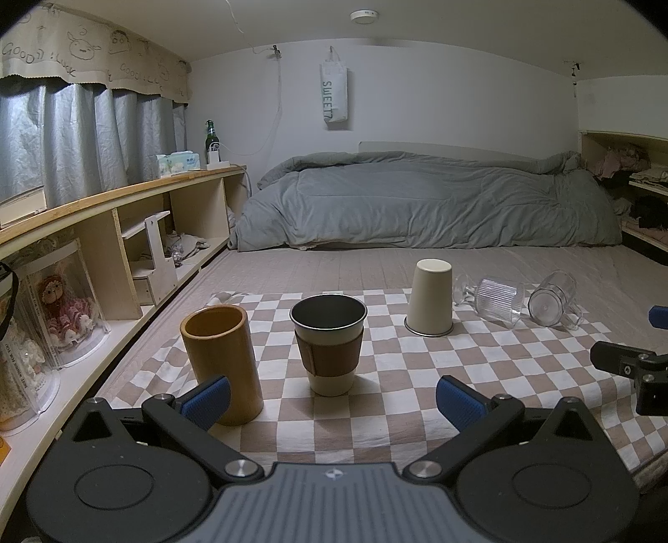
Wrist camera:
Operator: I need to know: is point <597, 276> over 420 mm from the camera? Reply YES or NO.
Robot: YES.
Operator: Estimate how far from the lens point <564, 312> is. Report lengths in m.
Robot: Approx. 0.448 m.
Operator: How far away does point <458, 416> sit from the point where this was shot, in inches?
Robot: Approx. 4.6 in.
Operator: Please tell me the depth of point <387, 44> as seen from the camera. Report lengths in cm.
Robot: Approx. 111.7 cm.
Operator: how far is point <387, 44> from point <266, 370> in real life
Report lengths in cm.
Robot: Approx. 157.4 cm.
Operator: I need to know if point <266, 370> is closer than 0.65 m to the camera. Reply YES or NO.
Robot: YES.
